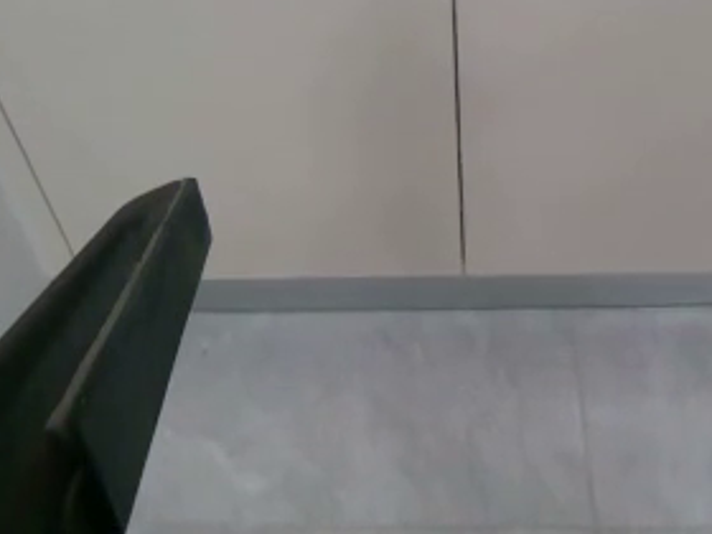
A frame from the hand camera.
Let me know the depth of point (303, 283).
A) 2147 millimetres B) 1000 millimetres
B
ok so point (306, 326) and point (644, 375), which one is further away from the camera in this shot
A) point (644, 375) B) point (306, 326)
B
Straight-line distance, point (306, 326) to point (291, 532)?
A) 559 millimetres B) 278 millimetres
B
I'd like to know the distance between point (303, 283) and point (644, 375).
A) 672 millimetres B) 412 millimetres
B
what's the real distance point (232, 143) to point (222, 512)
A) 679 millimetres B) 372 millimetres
B
